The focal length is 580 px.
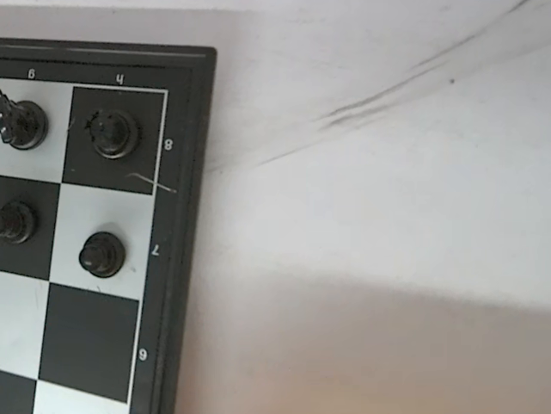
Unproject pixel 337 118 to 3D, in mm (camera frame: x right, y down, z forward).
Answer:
(19, -30, 230)

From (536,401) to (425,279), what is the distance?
0.148ft

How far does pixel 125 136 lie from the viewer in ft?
0.652

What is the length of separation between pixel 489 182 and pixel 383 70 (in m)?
0.047

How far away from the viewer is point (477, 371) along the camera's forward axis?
0.230 m

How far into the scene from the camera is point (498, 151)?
0.757 feet

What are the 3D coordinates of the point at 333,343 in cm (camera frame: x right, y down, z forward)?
(1.7, 4.5, 22.9)

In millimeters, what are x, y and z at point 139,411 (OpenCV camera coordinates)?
(-47, 69, 207)

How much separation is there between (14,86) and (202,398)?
5.26 inches

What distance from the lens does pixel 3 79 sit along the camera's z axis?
0.679ft

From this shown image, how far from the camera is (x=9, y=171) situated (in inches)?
8.12

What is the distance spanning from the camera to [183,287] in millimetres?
208

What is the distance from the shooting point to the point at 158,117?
0.208 m

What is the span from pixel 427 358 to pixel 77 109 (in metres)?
0.143

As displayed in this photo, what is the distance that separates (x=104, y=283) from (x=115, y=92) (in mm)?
66

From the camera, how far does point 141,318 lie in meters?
0.207

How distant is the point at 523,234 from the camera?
23.1 centimetres

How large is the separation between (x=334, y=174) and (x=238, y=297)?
0.053 m
